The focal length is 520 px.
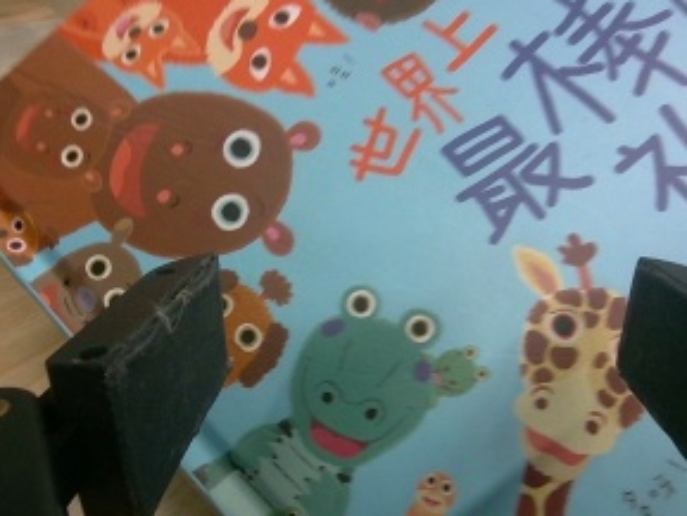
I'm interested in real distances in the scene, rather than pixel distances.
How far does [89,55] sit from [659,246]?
7.28 inches

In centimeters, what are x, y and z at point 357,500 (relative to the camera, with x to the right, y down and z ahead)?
(0.4, 5.9, 12.4)

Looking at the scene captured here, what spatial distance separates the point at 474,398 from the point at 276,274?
0.208 feet

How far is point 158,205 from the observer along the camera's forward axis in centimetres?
16.1

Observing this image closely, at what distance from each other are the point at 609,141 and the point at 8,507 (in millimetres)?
155

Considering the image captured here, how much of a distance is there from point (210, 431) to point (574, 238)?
11.0cm

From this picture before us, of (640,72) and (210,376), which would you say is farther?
(640,72)

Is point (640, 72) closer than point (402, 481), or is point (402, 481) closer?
point (402, 481)

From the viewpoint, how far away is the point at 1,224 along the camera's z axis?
0.164 m

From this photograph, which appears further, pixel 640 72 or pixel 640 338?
pixel 640 72

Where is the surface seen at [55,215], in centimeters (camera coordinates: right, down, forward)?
(-8.9, -1.3, 16.5)

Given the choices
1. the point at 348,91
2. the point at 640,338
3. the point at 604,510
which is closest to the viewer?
the point at 640,338

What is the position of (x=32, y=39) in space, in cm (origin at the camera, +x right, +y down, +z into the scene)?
(-17.3, -12.2, 30.0)

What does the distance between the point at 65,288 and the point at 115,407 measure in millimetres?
109

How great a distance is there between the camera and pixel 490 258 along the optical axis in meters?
0.139

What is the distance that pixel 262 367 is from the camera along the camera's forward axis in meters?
0.141

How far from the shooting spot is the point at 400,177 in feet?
0.495

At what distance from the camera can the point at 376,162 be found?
0.153 meters

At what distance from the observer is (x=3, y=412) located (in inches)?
2.47

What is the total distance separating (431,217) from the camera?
0.479ft

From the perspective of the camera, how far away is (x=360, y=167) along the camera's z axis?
6.05 inches

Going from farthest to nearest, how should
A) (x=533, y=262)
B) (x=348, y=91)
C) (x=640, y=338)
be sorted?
(x=348, y=91)
(x=533, y=262)
(x=640, y=338)

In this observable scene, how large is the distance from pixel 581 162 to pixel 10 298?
7.49 inches
